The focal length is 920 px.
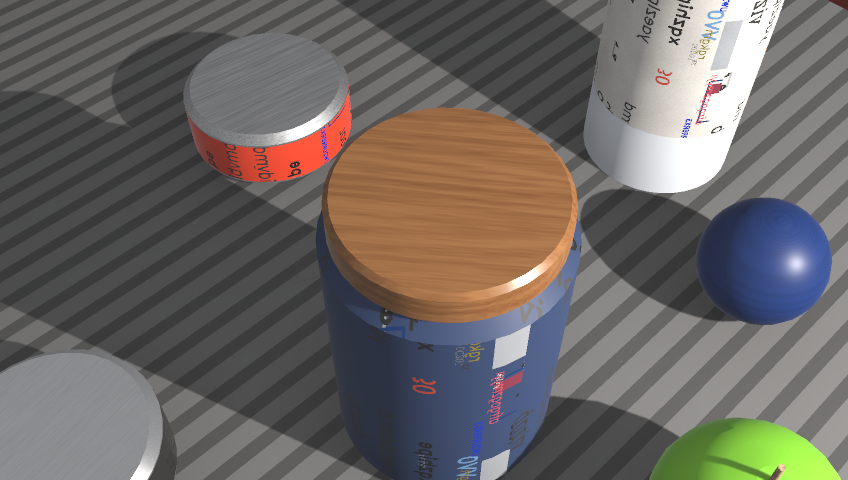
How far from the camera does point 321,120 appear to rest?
1.499ft

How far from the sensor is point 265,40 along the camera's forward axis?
492 mm

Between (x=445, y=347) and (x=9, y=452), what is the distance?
18.1cm

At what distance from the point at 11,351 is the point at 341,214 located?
0.698ft

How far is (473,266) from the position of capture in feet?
0.894

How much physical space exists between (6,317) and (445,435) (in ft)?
0.740

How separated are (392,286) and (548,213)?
5.5 centimetres

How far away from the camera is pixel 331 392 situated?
0.400 m

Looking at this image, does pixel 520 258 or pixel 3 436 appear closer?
pixel 520 258

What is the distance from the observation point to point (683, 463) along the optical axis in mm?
320

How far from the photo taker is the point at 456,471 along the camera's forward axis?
351 millimetres

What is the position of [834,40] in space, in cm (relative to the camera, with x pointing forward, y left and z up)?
(54.5, -24.4, 11.9)

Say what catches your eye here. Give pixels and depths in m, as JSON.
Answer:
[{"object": "jar", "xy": [447, 289], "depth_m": 0.267}]

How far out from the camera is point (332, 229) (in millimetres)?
282

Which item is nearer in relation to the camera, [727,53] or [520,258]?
[520,258]

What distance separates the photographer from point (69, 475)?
0.339m

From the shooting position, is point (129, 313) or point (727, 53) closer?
point (727, 53)

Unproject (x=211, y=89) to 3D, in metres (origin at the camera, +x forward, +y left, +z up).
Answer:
(0.468, 0.108, 0.077)
